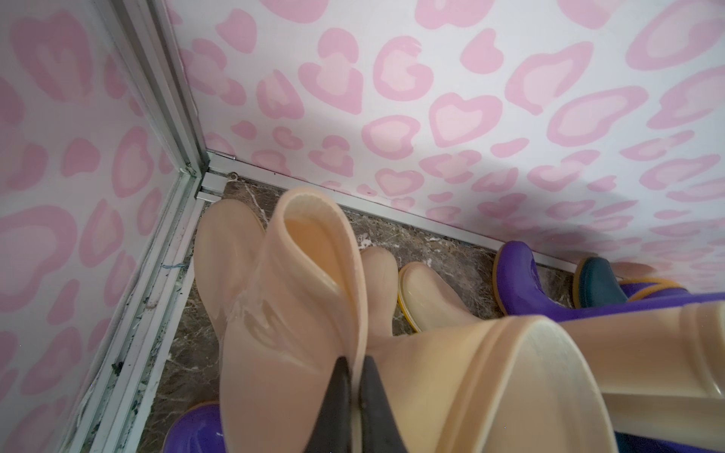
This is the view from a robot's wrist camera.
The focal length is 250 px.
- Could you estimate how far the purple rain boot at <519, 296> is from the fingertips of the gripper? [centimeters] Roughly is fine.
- 42 cm
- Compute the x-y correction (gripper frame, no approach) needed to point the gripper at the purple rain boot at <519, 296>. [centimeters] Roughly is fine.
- 27 cm to the right; 19 cm down
